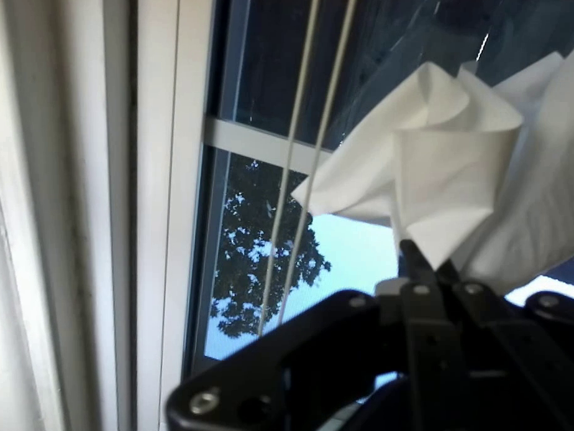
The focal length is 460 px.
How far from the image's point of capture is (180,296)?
0.946 ft

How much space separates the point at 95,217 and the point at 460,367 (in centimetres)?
20.9

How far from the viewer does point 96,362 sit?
30.8cm

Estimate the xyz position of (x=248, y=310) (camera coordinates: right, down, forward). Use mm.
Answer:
(-27, 67, 326)

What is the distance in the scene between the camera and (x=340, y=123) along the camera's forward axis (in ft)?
0.761

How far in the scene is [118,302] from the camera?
0.929 feet

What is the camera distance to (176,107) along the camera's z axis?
0.224 metres

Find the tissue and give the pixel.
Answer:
[566, 161]

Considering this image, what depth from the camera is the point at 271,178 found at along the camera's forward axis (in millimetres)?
260

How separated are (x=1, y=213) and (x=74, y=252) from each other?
50 mm

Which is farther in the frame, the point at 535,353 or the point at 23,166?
the point at 23,166

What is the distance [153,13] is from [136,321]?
0.191 meters

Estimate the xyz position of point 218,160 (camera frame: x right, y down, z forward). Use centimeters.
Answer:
(-3.7, -3.0, 25.6)

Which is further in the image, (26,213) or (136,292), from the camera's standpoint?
(136,292)

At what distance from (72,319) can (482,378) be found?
251 mm

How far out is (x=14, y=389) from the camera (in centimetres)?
28.1

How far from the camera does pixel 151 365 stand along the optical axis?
0.327 meters

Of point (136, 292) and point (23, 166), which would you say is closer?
point (23, 166)
